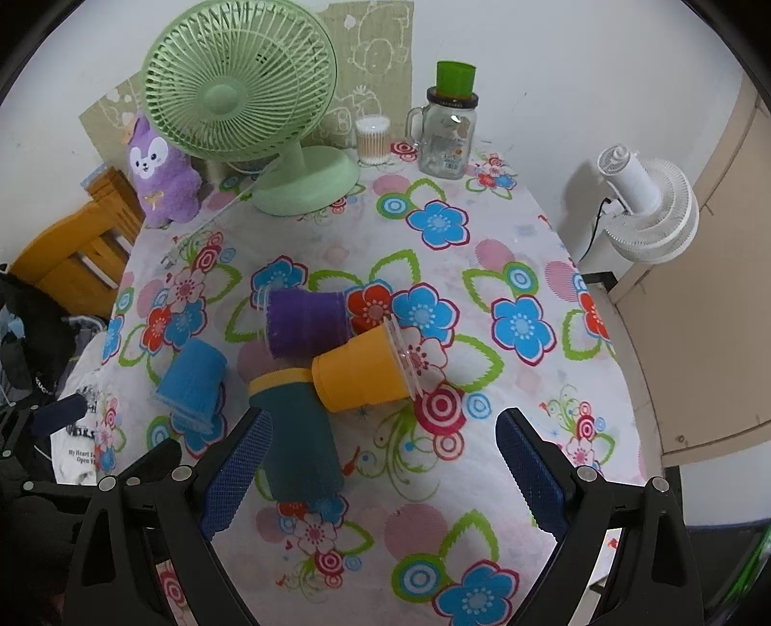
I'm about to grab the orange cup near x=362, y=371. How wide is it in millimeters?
58 mm

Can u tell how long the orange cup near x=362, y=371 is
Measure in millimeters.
82 mm

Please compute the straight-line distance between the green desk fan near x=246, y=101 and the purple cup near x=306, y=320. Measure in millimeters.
225 mm

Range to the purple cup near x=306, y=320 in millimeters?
256 mm

